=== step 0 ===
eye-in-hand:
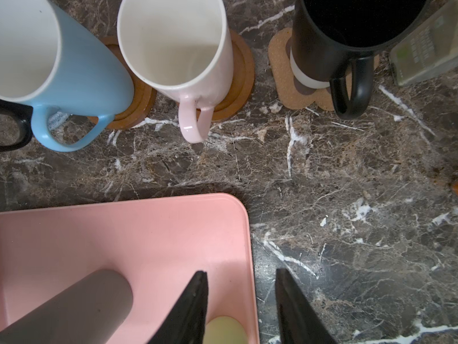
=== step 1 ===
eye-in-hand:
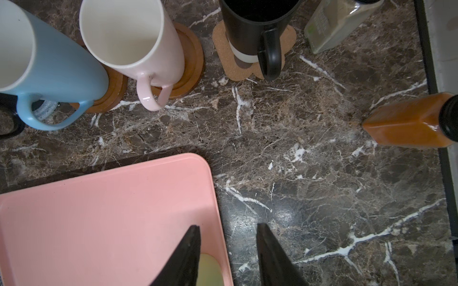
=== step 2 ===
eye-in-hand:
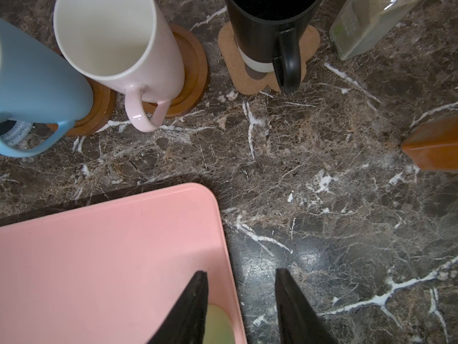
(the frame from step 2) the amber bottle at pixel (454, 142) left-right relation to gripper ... right
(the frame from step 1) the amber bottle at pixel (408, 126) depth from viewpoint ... 0.181 meters
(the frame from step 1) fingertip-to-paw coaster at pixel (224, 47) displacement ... left 0.004 meters, up 0.098 meters and forward 0.222 meters
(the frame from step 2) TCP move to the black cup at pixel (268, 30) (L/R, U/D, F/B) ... right 0.022 meters, up 0.111 meters and forward 0.118 meters
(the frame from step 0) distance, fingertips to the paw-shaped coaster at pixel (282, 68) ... 0.222 meters
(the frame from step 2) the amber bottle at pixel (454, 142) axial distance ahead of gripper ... 0.107 meters
